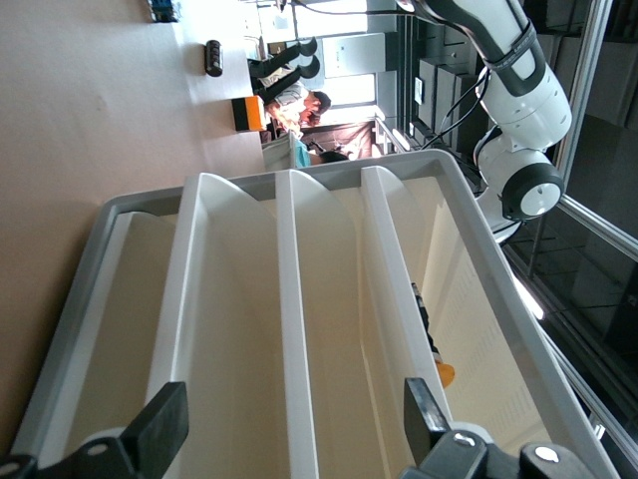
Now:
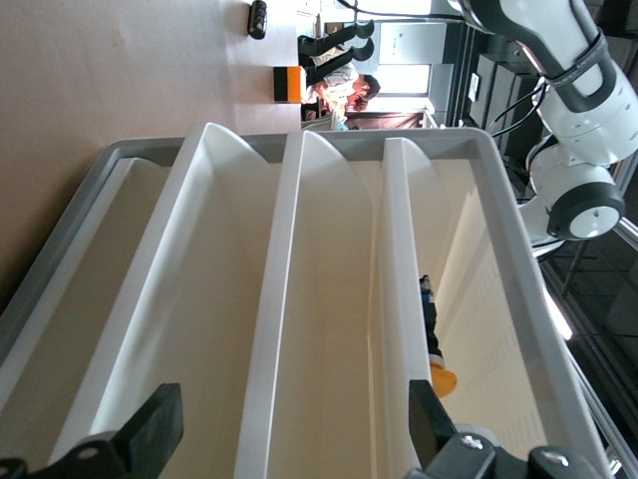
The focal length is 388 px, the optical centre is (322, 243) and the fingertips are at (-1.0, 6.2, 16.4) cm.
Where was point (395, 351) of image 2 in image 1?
[403, 354]
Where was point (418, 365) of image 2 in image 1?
[425, 363]
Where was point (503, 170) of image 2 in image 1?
[464, 180]
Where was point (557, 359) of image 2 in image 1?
[535, 340]
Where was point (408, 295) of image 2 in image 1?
[406, 305]
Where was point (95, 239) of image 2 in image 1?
[110, 294]
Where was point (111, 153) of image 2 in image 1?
[109, 210]
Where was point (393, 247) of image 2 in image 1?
[386, 265]
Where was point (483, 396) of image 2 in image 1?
[480, 382]
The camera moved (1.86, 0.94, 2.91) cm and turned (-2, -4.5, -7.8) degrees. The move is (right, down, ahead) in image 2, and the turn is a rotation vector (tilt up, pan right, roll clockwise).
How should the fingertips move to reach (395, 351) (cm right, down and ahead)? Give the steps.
In image 1: (403, 354)
Lens distortion: small
Corrected for the turn = (403, 354) rotated by (2, 4.5, 7.8) degrees = (419, 353)
Shift in x = 419 - 395 = 24 px
Pixels from centre = 419 - 322 = 97 px
Depth = (focal length * move right - pixels from centre * move ahead) / shift = (388 * 1.86 - 97 * 2.91) / 24 = (721.68 - 282.27) / 24 = 439.41 / 24 = 18.3 cm
Right of the camera = (x - centre x) * depth / focal length = (395 - 322) * 18.3 / 388 = 3.4 cm
Down from the camera = (y - centre y) * depth / focal length = (351 - 243) * 18.3 / 388 = 5.1 cm
Offset = (right, down, depth) - fingertips = (3.4, 5.1, 18.3) - (-1.0, 6.2, 16.4) = (4.4, -1.1, 1.9) cm
Between the fingers? no
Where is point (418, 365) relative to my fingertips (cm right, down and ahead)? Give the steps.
In image 1: (425, 363)
Lens distortion: small
Corrected for the turn = (425, 363) rotated by (2, 4.5, 7.8) degrees = (440, 366)
Shift in x = 440 - 418 = 22 px
Pixels from centre = 440 - 322 = 118 px
Depth = (focal length * move right - pixels from centre * move ahead) / shift = (388 * 1.86 - 118 * 2.91) / 22 = (721.68 - 343.38) / 22 = 378.3 / 22 = 17.2 cm
Right of the camera = (x - centre x) * depth / focal length = (418 - 322) * 17.2 / 388 = 4.3 cm
Down from the camera = (y - centre y) * depth / focal length = (365 - 243) * 17.2 / 388 = 5.4 cm
Offset = (right, down, depth) - fingertips = (4.3, 5.4, 17.2) - (-1.0, 6.2, 16.4) = (5.3, -0.8, 0.8) cm
Between the fingers? no
